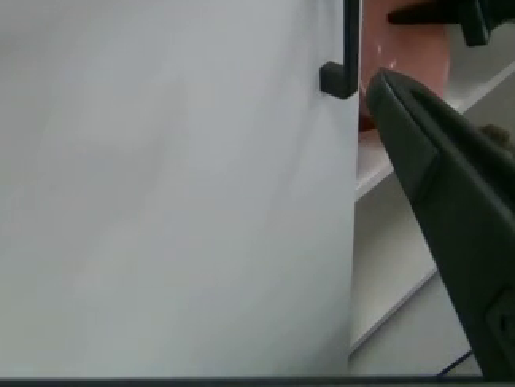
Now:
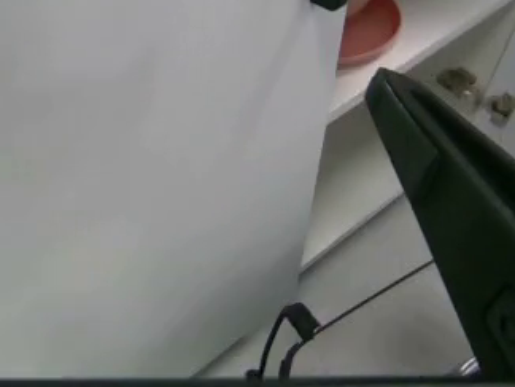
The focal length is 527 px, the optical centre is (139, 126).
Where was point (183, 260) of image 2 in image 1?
[219, 354]
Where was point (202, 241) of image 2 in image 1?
[237, 332]
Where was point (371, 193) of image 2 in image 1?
[413, 264]
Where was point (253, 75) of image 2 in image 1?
[271, 165]
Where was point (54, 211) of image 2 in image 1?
[84, 315]
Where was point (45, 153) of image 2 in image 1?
[72, 260]
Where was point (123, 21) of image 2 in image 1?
[139, 130]
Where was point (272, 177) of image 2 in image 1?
[303, 261]
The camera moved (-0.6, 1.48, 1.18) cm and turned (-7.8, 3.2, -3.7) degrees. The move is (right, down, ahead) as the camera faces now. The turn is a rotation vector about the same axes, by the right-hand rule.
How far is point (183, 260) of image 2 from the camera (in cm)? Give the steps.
In image 1: (219, 354)
Lens distortion: small
Corrected for the turn = (219, 354) rotated by (7.8, -3.2, 3.7) degrees = (174, 275)
Shift in y = 275 − 260 = 15 px
Pixels from centre = 275 − 126 = 149 px
Depth = (focal length × move down − pixels from centre × move ahead) ÷ shift = (527 × 1.48 − 149 × 1.18) ÷ 15 = (779.96 − 175.82) ÷ 15 = 604.14 ÷ 15 = 40.3 cm
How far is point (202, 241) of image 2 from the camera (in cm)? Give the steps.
In image 1: (237, 332)
Lens distortion: small
Corrected for the turn = (237, 332) rotated by (7.8, -3.2, 3.7) degrees = (193, 256)
Shift in y = 256 − 241 = 15 px
Pixels from centre = 256 − 126 = 130 px
Depth = (focal length × move down − pixels from centre × move ahead) ÷ shift = (527 × 1.48 − 130 × 1.18) ÷ 15 = (779.96 − 153.4) ÷ 15 = 626.56 ÷ 15 = 41.8 cm
